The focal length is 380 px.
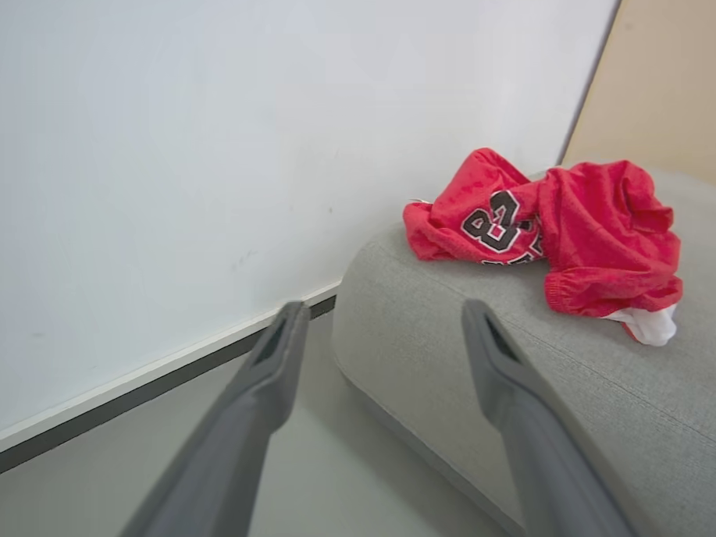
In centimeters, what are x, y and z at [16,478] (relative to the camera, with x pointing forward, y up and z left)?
(51.5, -29.3, 47.8)

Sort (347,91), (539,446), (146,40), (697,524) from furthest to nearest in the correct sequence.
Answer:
1. (347,91)
2. (146,40)
3. (697,524)
4. (539,446)

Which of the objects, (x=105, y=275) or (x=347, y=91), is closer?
(x=105, y=275)

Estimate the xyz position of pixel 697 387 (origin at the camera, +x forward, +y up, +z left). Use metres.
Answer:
(0.322, -0.110, -0.313)

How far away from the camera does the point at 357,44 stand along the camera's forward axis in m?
0.636

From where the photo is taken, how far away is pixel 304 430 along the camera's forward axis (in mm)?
633

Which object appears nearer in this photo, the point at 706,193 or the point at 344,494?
the point at 344,494

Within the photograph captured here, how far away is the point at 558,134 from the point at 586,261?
1.298m

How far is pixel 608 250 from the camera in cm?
35.7

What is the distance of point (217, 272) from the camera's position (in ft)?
2.104

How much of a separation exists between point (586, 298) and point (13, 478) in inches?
30.41

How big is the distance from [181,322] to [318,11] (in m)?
0.526

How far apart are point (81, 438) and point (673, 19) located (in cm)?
176.7

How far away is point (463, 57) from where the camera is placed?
836mm

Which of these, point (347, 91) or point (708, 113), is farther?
point (708, 113)

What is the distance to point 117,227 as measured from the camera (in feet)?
1.640

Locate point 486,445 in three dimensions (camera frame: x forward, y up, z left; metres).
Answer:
(0.426, -0.206, -0.150)

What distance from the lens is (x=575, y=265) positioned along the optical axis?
0.380 m

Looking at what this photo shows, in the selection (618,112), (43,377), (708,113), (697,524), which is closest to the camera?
(697,524)

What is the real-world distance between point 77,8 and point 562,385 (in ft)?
2.015

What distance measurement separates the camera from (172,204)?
53.9cm

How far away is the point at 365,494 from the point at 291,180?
0.516 meters

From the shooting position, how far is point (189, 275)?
23.81 inches
